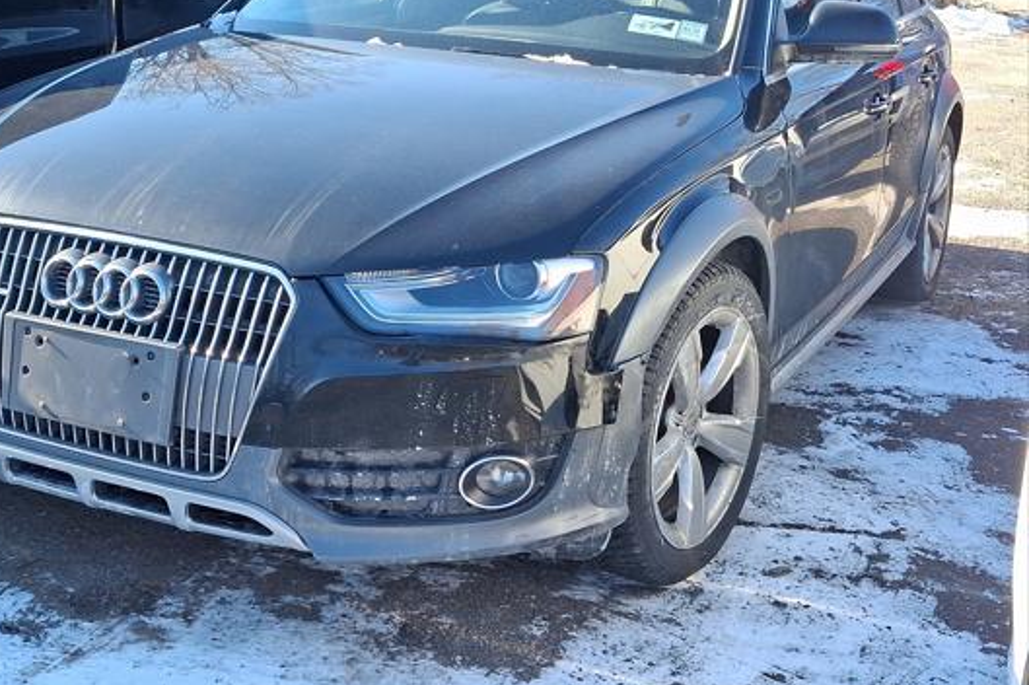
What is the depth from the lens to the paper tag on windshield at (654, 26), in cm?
404.3
